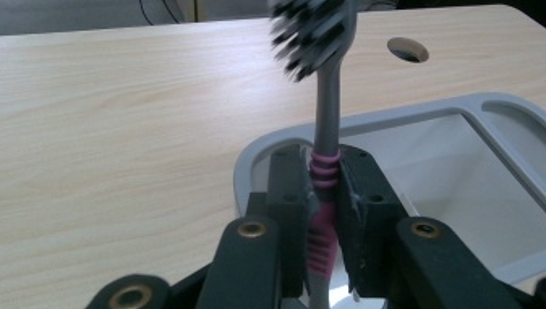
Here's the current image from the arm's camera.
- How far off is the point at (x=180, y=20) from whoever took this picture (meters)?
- 1.457 m
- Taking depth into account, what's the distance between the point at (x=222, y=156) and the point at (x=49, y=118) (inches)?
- 5.3 in
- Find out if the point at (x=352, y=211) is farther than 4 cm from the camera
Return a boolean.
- true
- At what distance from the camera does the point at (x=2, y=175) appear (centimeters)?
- 23.7 cm
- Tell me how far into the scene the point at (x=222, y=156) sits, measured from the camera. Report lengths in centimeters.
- 26.6 cm
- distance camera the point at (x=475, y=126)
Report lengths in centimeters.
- 15.5 cm
